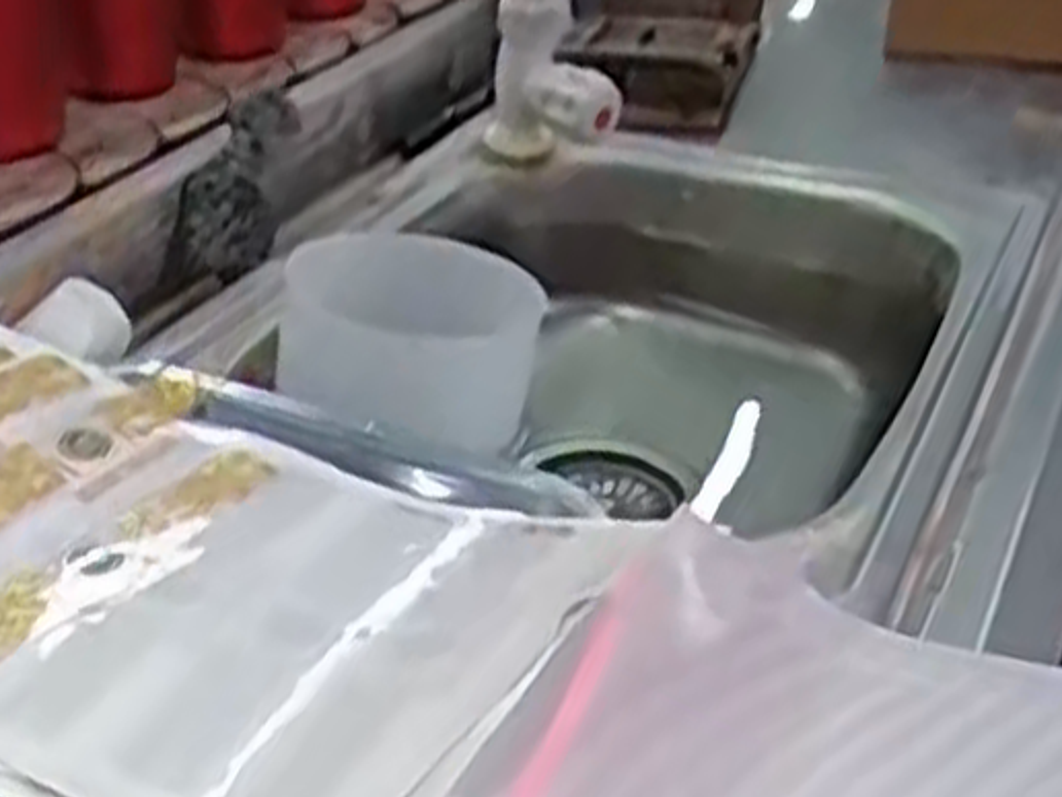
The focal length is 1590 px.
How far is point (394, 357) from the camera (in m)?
0.74
